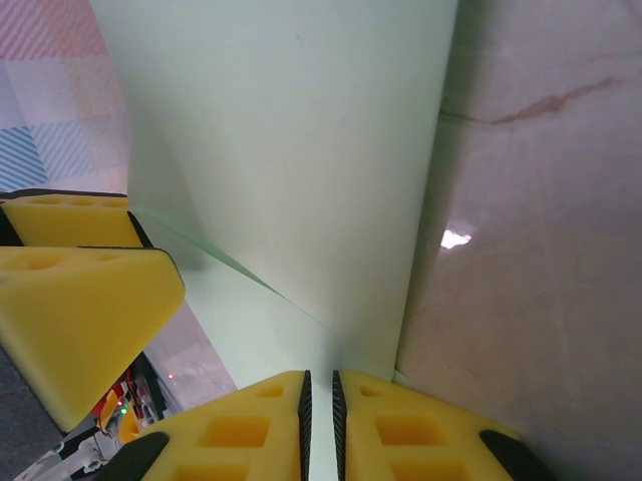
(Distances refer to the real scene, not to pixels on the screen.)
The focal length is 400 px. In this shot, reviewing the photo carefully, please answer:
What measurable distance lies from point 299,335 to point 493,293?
58 mm

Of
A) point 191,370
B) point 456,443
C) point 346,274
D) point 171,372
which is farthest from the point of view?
point 171,372

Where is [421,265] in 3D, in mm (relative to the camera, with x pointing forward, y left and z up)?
(66, -18, -4)

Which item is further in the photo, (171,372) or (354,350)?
(171,372)

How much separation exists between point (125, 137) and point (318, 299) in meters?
0.140

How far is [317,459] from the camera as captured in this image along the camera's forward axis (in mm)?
126

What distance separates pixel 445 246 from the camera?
61 mm

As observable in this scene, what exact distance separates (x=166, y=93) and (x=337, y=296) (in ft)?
0.290

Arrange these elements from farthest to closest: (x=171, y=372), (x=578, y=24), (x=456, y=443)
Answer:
(x=171, y=372) → (x=456, y=443) → (x=578, y=24)

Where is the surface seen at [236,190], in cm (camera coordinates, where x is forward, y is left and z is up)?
(10.4, 2.1, 1.4)

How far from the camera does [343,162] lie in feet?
0.226

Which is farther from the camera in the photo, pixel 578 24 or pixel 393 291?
pixel 393 291

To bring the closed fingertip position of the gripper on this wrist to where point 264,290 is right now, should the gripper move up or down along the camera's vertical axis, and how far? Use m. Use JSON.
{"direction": "up", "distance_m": 0.021}

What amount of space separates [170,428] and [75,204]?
0.101 m

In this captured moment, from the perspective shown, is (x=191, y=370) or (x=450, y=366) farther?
(x=191, y=370)

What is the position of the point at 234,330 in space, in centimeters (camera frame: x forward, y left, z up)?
(14.2, 3.0, -3.2)

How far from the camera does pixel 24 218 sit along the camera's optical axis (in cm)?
12.7

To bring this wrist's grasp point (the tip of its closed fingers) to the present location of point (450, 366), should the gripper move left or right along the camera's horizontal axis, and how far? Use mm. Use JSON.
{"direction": "right", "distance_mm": 22}

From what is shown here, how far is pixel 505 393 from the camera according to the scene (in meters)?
0.061

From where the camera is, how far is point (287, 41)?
0.228 ft

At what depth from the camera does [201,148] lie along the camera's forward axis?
116 mm

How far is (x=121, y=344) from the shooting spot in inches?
3.58

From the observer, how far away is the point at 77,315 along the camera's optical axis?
0.271 ft

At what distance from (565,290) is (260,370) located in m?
0.107

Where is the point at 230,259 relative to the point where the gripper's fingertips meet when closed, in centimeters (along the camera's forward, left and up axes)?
(3.0, 2.8, 3.0)

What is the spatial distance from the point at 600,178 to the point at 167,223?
0.419ft

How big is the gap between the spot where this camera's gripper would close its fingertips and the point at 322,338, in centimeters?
1.2
